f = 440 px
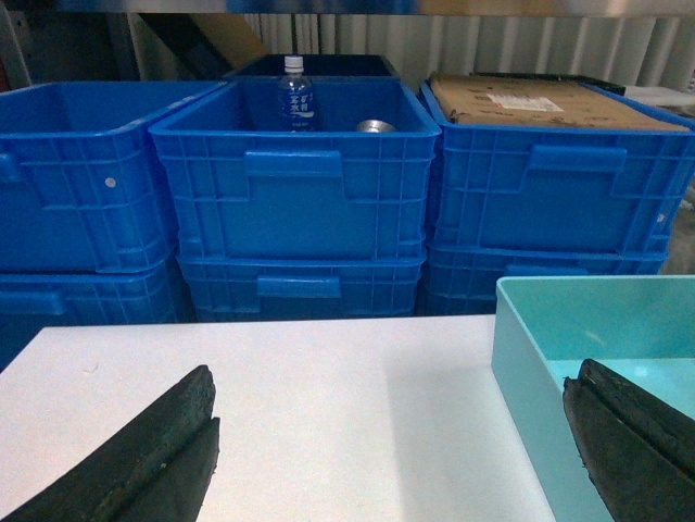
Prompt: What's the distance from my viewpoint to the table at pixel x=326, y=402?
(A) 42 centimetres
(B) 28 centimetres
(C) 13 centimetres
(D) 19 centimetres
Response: A

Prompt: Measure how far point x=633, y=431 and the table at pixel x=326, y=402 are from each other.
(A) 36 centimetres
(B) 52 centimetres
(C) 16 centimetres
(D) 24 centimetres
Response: A

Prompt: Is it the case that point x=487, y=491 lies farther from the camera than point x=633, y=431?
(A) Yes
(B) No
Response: A

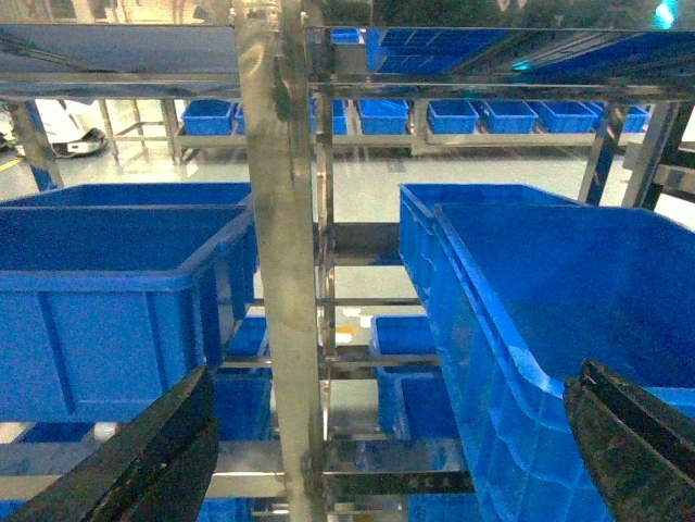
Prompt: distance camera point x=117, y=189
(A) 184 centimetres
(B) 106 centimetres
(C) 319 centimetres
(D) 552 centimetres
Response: B

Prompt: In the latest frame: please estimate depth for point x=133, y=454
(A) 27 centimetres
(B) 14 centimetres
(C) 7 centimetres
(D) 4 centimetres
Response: C

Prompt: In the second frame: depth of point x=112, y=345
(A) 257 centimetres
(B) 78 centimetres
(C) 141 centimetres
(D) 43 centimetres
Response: D

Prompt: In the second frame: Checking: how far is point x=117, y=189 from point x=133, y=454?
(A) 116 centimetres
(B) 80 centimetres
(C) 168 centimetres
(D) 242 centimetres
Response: A

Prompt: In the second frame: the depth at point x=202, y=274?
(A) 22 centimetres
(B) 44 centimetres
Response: B

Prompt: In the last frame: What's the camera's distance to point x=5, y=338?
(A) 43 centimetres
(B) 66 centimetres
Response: A

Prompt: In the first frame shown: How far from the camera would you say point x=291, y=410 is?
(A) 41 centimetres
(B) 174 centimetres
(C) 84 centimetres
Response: A

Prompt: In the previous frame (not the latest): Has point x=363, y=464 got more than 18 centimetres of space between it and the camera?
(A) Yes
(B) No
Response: A

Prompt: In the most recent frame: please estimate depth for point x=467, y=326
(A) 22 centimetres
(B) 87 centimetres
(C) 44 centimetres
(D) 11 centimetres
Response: C

